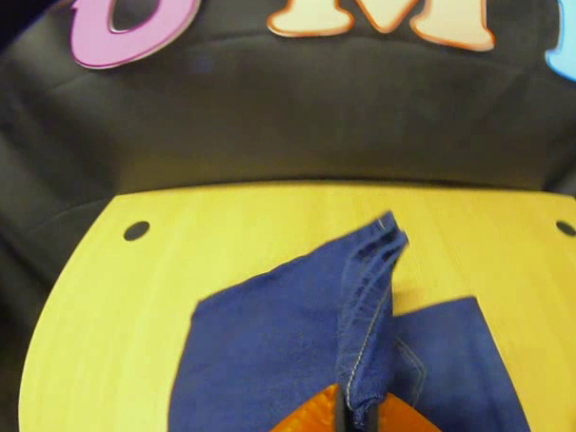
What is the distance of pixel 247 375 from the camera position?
10.13 inches

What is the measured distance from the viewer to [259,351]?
0.277 m

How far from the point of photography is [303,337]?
0.276 meters

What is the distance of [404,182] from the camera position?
542 millimetres

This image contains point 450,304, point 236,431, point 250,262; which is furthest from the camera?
point 250,262

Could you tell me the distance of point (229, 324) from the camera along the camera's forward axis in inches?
12.48

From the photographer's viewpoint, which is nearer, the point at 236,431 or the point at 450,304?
the point at 236,431

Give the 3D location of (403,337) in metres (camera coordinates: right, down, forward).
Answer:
(0.117, 0.142, 0.275)

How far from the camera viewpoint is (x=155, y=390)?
10.49 inches

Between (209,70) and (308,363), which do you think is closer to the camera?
(308,363)

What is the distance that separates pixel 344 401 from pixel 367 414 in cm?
1.2

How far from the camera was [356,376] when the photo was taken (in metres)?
0.116

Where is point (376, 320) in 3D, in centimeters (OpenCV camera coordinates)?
(4.3, 5.9, 13.9)

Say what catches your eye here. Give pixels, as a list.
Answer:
- yellow wooden table (116,360)

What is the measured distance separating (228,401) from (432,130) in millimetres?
498

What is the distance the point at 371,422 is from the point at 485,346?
0.245 m

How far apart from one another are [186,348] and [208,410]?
0.090 m

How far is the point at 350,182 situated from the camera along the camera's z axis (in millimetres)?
553
